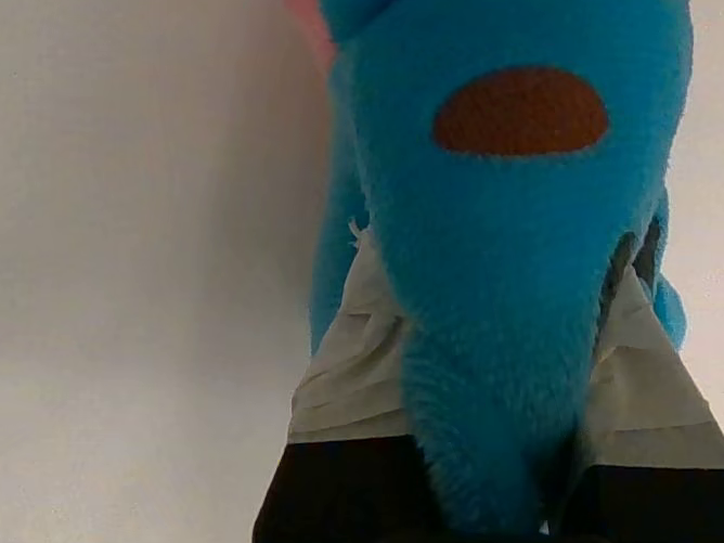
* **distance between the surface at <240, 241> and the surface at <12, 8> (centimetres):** 7.8
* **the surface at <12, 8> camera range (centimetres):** 17.2
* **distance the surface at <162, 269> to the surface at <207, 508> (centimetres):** 5.8
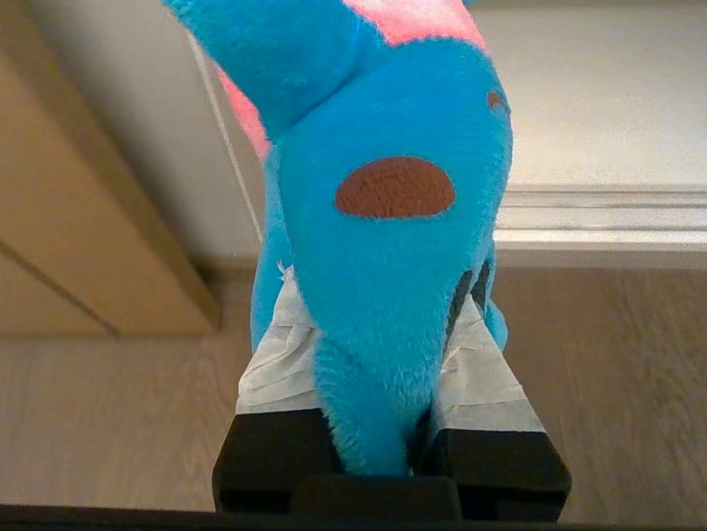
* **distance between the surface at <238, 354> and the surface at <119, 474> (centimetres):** 22.6
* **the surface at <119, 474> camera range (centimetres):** 62.6
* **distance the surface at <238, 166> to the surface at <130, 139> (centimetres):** 11.6
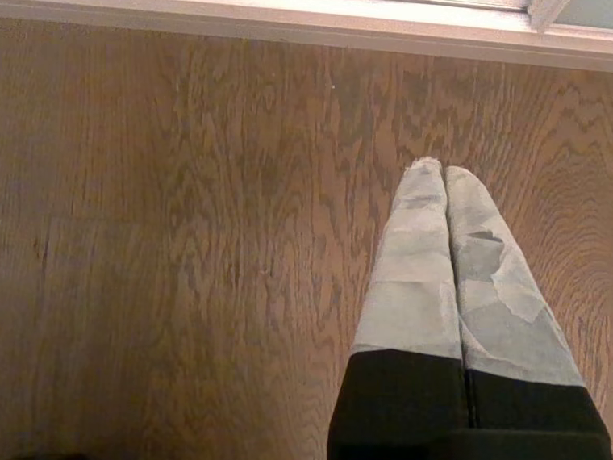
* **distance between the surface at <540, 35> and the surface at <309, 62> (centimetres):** 25.0
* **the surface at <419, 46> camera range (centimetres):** 55.6
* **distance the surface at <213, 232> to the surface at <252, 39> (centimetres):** 21.9
